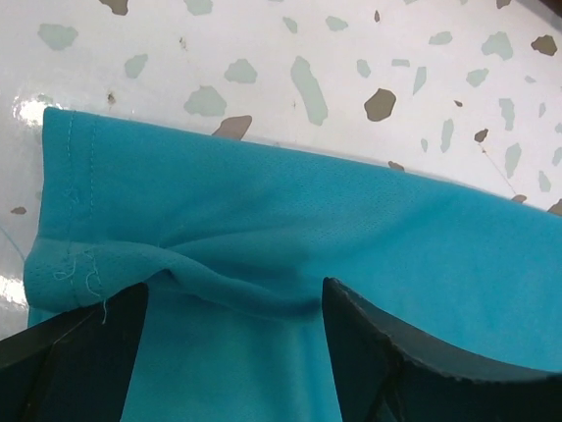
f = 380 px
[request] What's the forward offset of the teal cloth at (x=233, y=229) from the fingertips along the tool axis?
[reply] 2.5 centimetres.
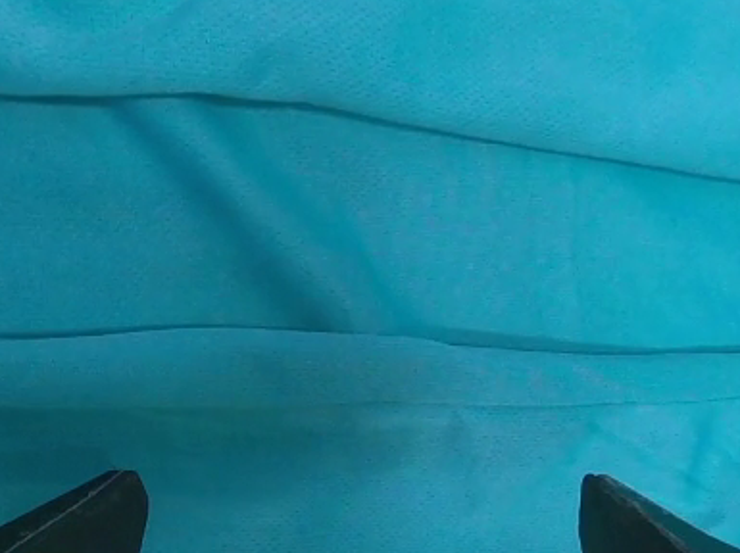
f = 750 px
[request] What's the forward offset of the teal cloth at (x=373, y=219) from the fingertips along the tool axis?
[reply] 6.1 centimetres.
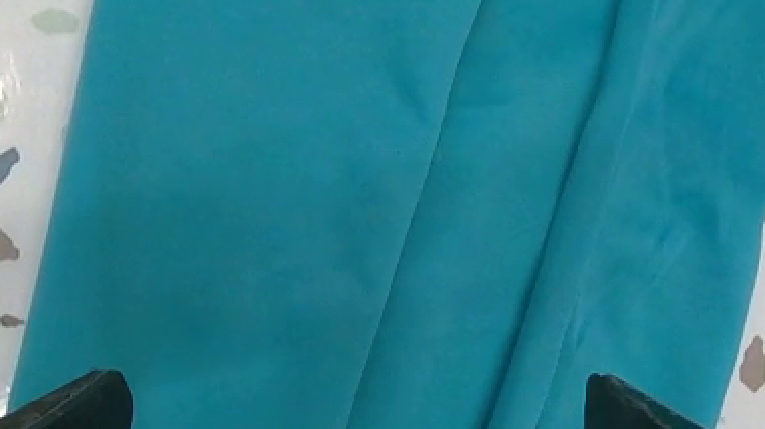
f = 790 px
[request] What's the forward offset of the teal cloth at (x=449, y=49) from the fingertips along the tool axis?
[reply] 13.0 centimetres.
